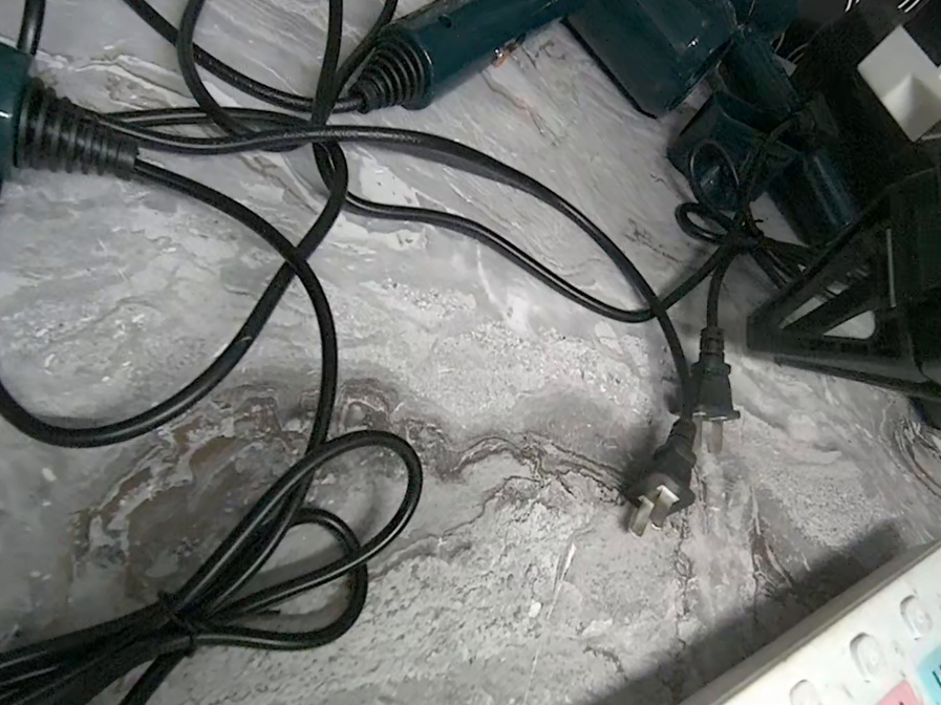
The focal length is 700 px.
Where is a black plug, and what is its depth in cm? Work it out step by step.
Location: (714, 410)
Opposite edges: (699, 337), (722, 451)
Span in pixels = sqrt((722 - 699)^2 + (451 - 337)^2) = 116 px
Real span ≈ 5.1 cm
Depth = focal length * real span / span in pixels = 700 * 5.1 / 116 = 30.8 cm
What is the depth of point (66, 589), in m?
0.181
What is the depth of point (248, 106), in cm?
25.0
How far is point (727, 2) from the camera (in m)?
0.367
